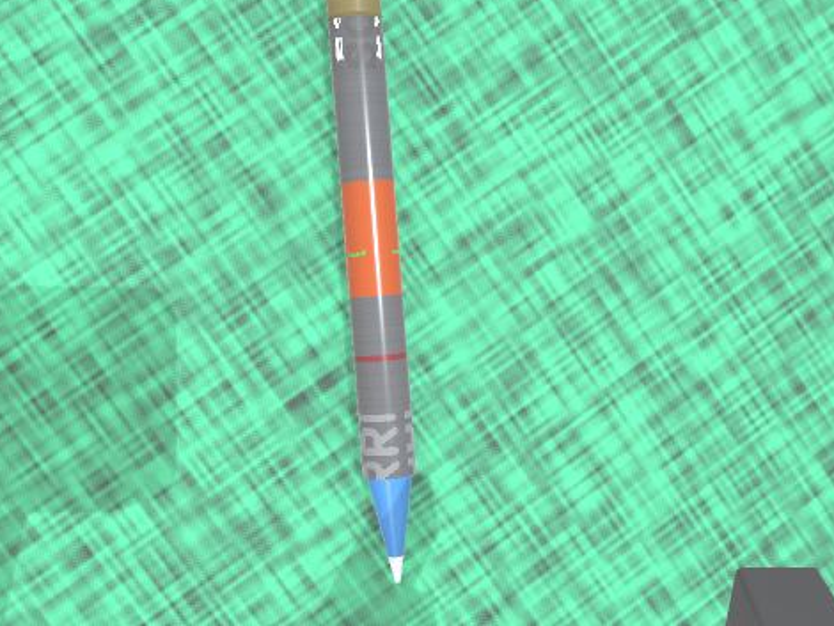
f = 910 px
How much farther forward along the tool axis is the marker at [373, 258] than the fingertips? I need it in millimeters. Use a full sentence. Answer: In the pointing direction, the distance still to close between the jaws and the marker at [373, 258] is 105 millimeters.
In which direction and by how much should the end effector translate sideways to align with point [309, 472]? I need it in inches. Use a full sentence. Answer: Seen from the wrist camera, point [309, 472] is offset from the fingertips by 0.6 inches left.
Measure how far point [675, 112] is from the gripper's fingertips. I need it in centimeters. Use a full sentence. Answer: The distance separating point [675, 112] from the fingertips is 15.5 centimeters.
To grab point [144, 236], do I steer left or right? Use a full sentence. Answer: Measured against the claw, point [144, 236] lies left.
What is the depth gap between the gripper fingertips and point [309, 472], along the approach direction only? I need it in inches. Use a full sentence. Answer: Along the gripper's pointing direction, point [309, 472] lies ahead of the fingertips by 3.7 inches.
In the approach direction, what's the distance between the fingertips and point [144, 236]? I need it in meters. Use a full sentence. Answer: Looking down the gripper's axis, the fingertips are behind point [144, 236] by 0.112 meters.
